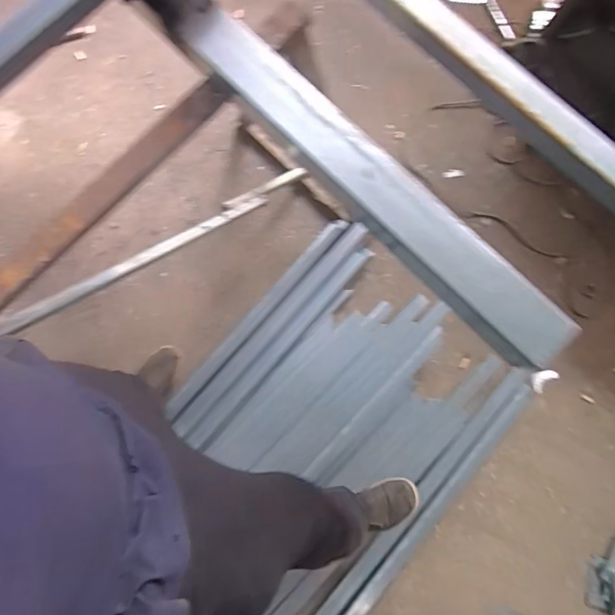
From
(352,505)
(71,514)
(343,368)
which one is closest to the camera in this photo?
(71,514)

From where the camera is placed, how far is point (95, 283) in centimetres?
91.9

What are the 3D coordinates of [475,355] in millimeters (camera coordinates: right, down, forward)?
(531, 146, 1455)

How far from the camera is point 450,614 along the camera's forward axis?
141.2 centimetres

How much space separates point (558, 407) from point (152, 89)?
175.2 cm

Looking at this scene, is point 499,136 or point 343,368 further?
point 499,136

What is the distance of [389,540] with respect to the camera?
1.35 metres

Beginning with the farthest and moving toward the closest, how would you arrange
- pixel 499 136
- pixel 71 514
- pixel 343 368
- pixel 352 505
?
pixel 499 136 > pixel 343 368 > pixel 352 505 > pixel 71 514

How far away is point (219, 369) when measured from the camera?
138.3 centimetres

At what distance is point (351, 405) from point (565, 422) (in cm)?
69.2

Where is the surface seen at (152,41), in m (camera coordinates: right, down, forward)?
(-0.583, -1.004, 1.623)

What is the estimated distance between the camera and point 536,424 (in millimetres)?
1443

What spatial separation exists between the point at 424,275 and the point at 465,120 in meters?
1.18

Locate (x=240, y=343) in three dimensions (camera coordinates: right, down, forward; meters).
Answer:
(-0.203, 0.108, 1.400)

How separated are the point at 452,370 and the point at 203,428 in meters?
0.77

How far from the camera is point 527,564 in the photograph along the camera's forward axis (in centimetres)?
142.0

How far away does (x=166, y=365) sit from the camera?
142.9cm

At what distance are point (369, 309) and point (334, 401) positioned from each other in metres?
0.30

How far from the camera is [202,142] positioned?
1543mm

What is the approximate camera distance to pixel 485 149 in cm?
156.0

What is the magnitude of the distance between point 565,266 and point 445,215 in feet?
3.66

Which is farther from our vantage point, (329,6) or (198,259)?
(329,6)

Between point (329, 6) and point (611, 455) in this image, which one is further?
point (329, 6)
